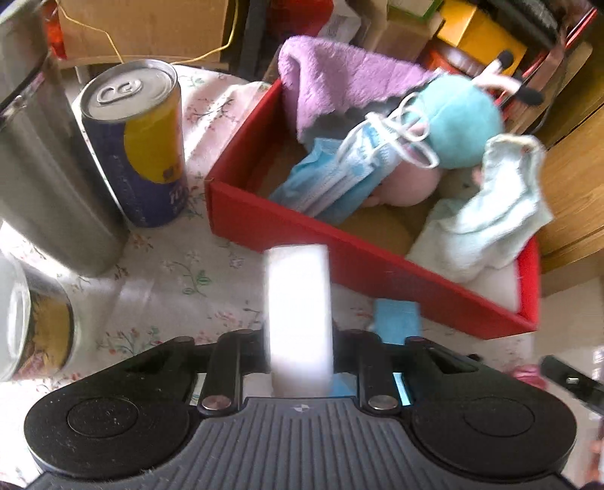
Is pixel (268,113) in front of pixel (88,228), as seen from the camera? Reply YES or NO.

NO

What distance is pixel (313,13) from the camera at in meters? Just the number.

0.395

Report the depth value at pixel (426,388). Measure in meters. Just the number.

0.064

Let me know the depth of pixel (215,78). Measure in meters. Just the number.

0.255

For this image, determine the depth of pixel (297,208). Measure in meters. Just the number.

0.196

